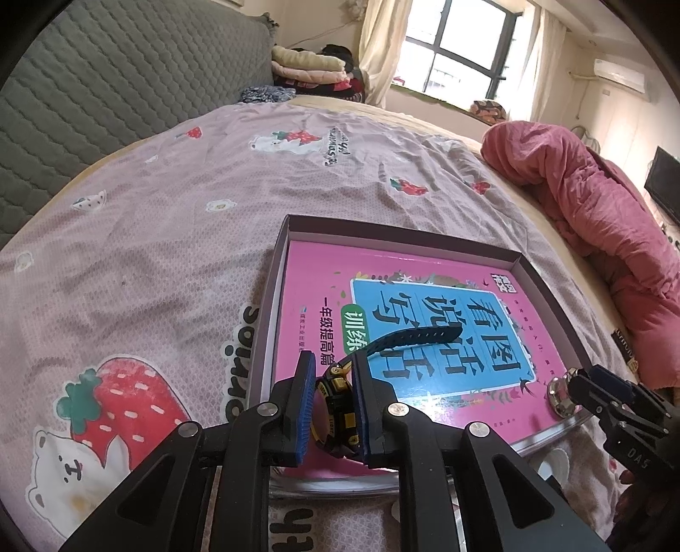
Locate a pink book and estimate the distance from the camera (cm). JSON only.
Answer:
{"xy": [314, 297], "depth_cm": 21.1}

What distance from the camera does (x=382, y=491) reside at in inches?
3.66

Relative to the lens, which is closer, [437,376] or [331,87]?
[437,376]

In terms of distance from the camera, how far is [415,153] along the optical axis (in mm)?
545

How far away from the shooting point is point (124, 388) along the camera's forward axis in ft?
0.386

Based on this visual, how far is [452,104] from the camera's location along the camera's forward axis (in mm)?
2099

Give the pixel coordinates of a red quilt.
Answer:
(595, 220)

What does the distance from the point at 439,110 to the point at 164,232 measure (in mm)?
2979

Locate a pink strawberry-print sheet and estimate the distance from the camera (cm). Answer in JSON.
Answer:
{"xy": [170, 220], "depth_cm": 23.8}

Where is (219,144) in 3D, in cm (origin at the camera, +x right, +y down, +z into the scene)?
(-22.5, -28.7, 41.6)

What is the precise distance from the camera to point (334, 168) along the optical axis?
1.328 feet

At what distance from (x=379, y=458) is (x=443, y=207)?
1.373 feet

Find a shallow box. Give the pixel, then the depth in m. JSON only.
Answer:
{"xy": [276, 271], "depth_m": 0.198}

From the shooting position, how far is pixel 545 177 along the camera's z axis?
58.8 centimetres

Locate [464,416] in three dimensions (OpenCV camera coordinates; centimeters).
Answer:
(9.0, 8.8, 15.3)

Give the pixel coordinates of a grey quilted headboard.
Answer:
(106, 84)

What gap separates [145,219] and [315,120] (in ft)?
1.892

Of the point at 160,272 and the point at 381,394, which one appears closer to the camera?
the point at 381,394

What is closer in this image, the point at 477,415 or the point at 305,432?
the point at 305,432

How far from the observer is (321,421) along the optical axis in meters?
0.115

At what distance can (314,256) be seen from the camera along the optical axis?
9.66 inches

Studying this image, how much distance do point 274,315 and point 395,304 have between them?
0.333ft
